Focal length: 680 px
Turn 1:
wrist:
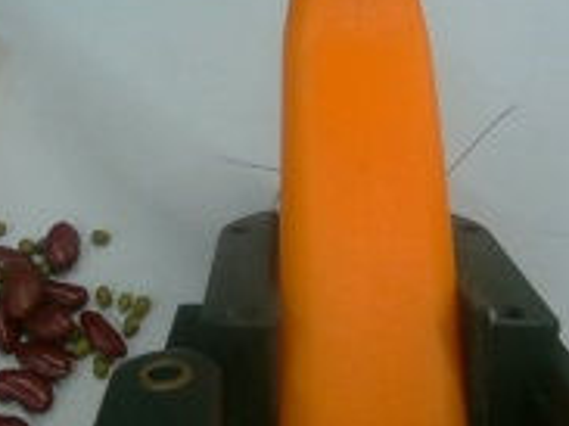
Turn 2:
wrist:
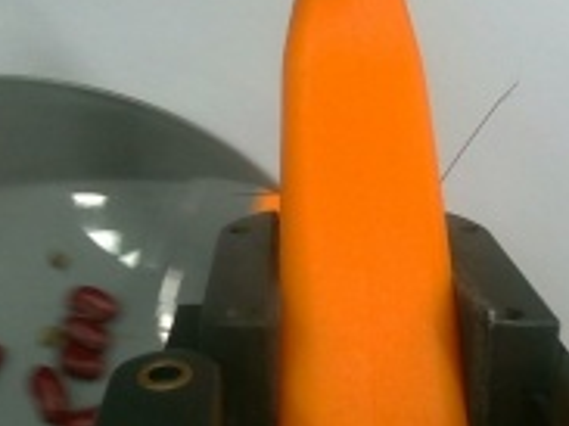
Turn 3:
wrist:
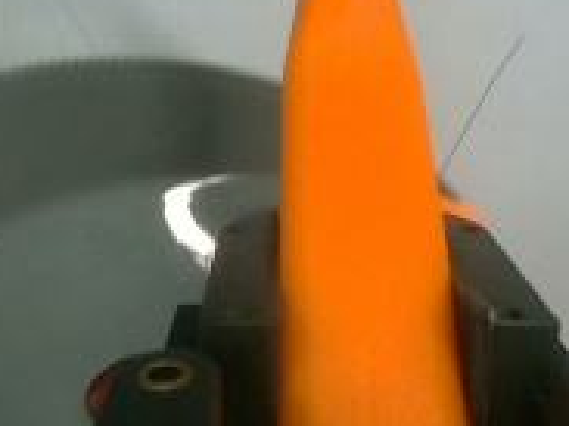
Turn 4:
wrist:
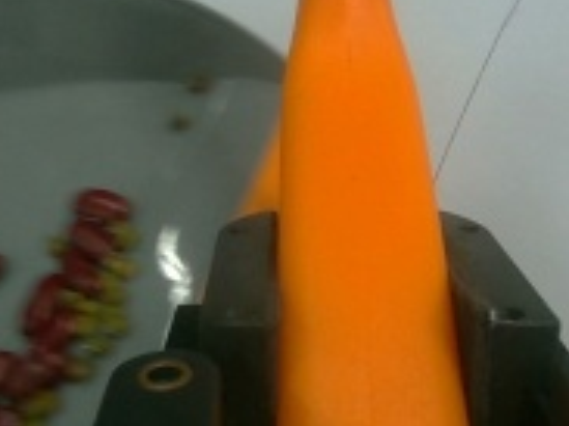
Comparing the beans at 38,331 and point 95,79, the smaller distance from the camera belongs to the beans at 38,331.
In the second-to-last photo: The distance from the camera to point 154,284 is 18.5 cm.
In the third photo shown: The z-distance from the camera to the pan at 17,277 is 19.0 cm.
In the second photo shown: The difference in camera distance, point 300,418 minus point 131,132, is -15.6 cm.
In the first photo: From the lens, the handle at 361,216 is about 9.2 cm away.
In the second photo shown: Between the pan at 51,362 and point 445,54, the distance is 17.9 cm.
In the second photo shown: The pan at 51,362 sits 18.6 cm from the camera.
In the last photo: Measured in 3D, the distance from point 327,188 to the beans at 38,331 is 9.4 cm.
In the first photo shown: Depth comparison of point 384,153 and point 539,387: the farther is point 384,153.
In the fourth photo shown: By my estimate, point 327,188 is 9.6 cm from the camera.
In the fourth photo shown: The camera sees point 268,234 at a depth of 10.2 cm.
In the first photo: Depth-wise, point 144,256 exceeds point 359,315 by 9.8 cm.
